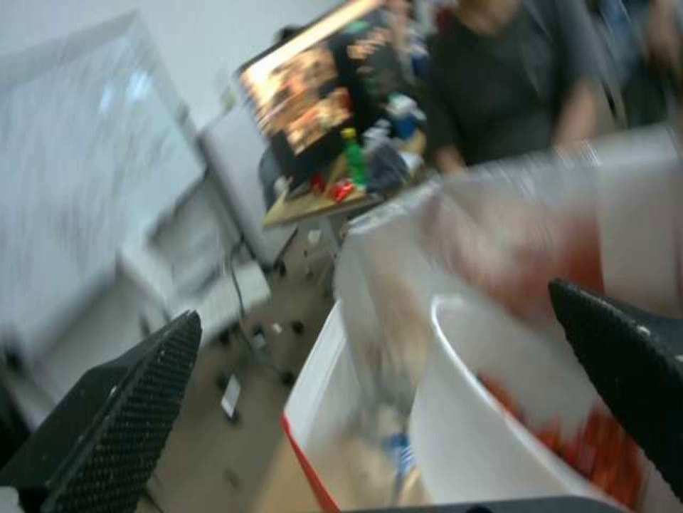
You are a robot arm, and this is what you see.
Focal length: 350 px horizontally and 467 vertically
| true distance the point at x=359, y=273 to the point at x=375, y=251 | 2.4 centimeters |
| depth at the point at x=375, y=251 | 36.1 centimeters |
| depth of the point at x=359, y=273 | 36.5 centimeters |
| the point at x=397, y=219 observed depth | 35.3 centimeters |
